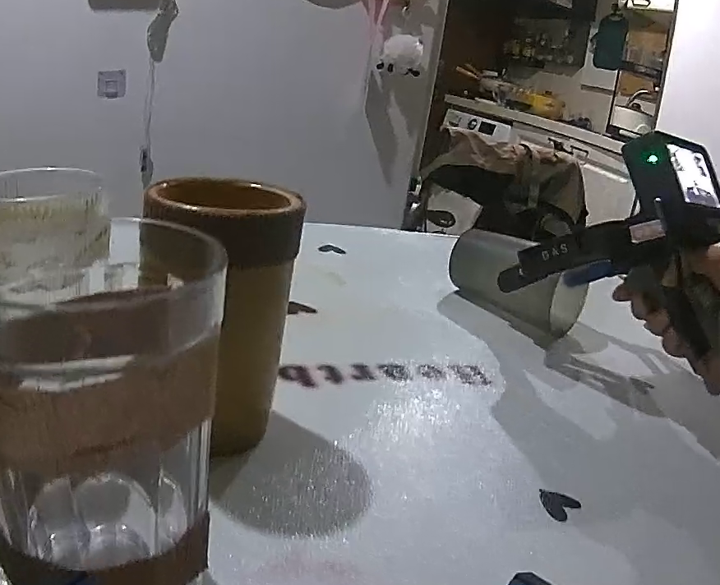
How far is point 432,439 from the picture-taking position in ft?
1.077

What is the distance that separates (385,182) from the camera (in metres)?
1.360

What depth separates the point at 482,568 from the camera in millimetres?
238

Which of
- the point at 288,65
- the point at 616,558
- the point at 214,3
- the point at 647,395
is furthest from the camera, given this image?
the point at 288,65

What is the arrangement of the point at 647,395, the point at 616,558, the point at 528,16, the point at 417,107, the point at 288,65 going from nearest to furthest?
the point at 616,558 → the point at 647,395 → the point at 288,65 → the point at 417,107 → the point at 528,16

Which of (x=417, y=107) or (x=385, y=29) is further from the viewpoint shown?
(x=417, y=107)

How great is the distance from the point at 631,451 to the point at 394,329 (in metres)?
0.193

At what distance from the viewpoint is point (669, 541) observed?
276 millimetres

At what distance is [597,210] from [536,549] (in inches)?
86.00

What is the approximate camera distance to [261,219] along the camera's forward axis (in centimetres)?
24.6

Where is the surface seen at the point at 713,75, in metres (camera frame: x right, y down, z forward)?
(1.141, -0.773, 1.686)

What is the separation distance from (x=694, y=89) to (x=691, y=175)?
1.785 m

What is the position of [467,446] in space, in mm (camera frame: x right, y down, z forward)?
(60, 83, 327)

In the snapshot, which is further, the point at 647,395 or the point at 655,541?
the point at 647,395

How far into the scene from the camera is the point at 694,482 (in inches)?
13.18

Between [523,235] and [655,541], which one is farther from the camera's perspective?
[523,235]

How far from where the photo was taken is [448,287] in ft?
1.903

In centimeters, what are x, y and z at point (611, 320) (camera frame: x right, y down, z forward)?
(25.7, 1.8, 59.6)

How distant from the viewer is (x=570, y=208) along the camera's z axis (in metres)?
1.464

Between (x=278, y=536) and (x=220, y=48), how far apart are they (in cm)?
110.5

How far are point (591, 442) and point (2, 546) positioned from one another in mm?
327

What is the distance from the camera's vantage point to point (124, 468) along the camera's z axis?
0.138 metres

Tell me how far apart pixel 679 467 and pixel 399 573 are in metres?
0.227
